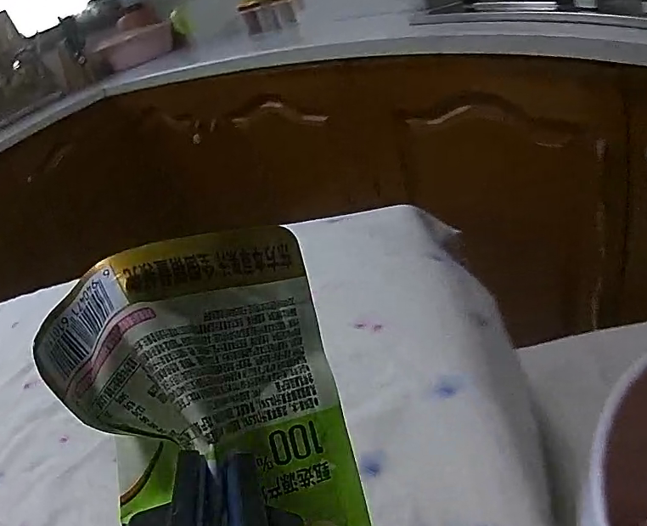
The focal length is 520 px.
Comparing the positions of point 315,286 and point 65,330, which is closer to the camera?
point 65,330

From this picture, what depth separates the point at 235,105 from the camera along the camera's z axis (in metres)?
1.078

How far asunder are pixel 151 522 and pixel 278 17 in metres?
1.403

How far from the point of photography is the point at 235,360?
0.123 meters

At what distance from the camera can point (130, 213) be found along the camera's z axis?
149.2 cm

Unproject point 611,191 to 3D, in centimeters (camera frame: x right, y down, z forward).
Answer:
(39.9, -10.7, 63.5)

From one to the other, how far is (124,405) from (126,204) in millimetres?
1478

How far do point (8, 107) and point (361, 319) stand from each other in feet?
5.450

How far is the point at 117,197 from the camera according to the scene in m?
1.456

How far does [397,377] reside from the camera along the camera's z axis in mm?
296

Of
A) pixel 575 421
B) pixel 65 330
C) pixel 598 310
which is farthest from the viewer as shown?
pixel 598 310

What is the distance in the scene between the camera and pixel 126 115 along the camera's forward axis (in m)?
1.391

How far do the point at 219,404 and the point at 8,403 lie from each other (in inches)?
13.39

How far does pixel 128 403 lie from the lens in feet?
0.384

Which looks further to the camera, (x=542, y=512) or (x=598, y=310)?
(x=598, y=310)

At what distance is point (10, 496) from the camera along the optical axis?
0.267m

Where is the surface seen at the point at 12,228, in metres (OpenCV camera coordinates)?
(-0.838, -0.117, 1.250)

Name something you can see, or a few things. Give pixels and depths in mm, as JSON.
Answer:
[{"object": "green pouch", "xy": [199, 360], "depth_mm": 119}, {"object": "bin", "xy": [615, 428], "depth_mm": 217}]
